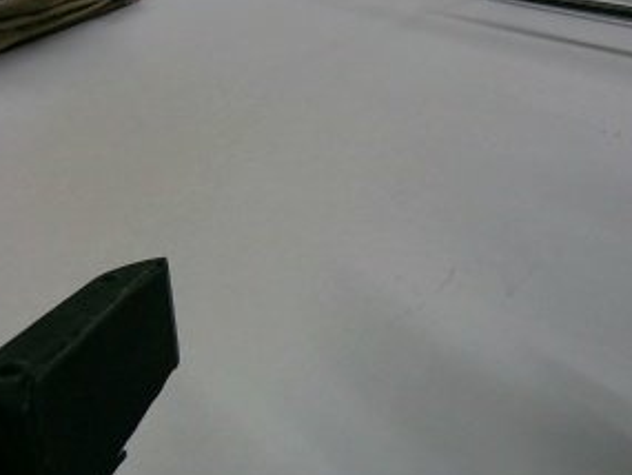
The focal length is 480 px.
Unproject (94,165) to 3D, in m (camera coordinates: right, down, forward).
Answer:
(-0.108, -0.035, 0.248)

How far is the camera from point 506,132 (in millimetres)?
178

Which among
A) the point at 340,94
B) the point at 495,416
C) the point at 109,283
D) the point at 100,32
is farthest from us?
the point at 100,32

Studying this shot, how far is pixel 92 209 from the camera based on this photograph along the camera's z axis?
22.5cm

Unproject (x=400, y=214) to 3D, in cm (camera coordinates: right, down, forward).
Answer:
(3.0, -0.8, 16.9)

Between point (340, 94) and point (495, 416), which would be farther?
point (340, 94)

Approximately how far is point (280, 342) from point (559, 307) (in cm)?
8.3

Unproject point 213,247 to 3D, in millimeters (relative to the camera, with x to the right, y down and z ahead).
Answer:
(-38, 4, 187)

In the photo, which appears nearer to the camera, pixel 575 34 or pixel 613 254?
pixel 613 254

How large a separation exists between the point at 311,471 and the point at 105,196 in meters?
0.16

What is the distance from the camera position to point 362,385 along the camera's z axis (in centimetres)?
13.5

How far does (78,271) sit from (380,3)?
0.675ft

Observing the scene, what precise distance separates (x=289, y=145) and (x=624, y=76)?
5.44 inches

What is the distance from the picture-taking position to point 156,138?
246 millimetres

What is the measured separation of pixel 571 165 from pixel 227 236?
0.13 meters

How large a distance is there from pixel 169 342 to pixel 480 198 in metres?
0.11

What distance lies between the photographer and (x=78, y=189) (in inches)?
9.37

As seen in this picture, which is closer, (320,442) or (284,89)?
(320,442)

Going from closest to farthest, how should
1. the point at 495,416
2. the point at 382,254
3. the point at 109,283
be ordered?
1. the point at 109,283
2. the point at 495,416
3. the point at 382,254

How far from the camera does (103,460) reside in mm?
72

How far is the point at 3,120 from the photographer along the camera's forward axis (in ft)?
1.01

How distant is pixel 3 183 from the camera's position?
262mm

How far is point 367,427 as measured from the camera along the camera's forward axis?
0.13 m
